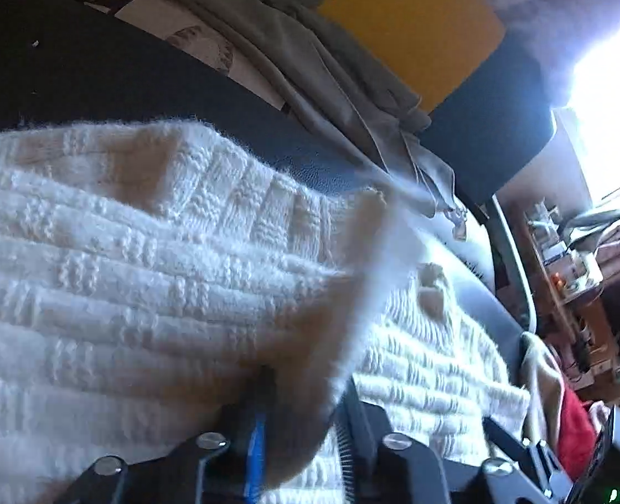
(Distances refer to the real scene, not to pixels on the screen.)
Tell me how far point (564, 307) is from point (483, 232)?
2.843ft

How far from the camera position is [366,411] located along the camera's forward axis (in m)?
0.095

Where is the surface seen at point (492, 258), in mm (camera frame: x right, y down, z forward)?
(534, 10, 890)

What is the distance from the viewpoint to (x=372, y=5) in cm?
58.7

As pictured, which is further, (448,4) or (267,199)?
(448,4)

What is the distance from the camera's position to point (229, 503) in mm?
60

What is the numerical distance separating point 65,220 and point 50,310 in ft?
0.122

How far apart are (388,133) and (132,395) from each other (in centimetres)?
67.4

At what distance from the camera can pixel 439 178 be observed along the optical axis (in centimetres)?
71.1

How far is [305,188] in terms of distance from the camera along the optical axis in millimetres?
210

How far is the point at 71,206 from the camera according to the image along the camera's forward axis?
4.49 inches

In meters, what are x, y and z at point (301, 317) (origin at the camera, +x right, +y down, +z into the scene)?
(-0.004, 0.031, 0.158)

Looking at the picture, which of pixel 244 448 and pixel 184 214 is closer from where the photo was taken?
pixel 244 448

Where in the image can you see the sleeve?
(354, 319)

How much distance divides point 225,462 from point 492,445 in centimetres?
25.0

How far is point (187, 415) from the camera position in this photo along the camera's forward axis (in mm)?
111

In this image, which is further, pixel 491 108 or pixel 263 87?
pixel 491 108

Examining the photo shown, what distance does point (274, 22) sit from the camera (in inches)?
19.07
